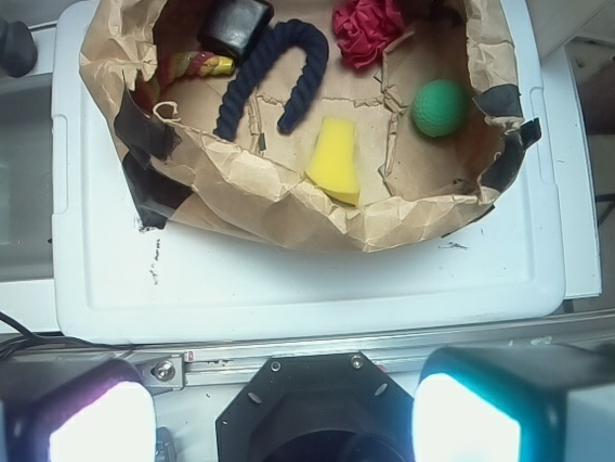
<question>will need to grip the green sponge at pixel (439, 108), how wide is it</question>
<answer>about 3.9 centimeters</answer>
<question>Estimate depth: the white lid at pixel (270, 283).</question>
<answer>about 27.8 centimeters</answer>
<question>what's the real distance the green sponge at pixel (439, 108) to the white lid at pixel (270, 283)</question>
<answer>about 17.9 centimeters</answer>
